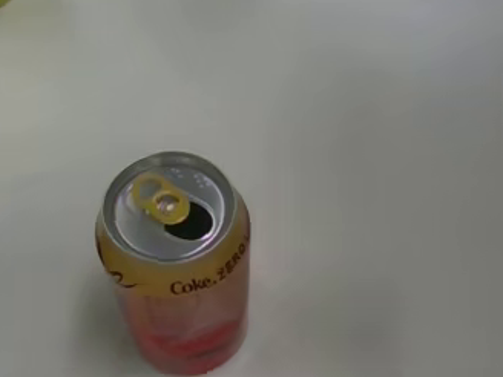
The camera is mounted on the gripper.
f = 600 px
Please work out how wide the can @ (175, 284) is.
~6.3 centimeters
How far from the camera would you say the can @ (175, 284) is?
~24.1 centimeters
